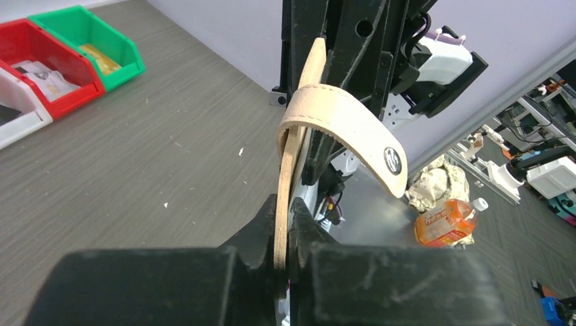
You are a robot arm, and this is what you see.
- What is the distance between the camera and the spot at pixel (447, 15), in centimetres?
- I'd say 66.9cm.
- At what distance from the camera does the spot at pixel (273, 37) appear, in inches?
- The camera is 33.4in from the spot at pixel (273, 37).
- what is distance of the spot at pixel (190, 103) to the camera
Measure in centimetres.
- Estimated at 74.4cm.
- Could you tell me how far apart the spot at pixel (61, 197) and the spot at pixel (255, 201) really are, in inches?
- That's roughly 14.0in.
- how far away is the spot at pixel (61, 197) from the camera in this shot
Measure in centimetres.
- It's 47.9cm away.
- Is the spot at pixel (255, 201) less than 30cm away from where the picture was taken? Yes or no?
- No
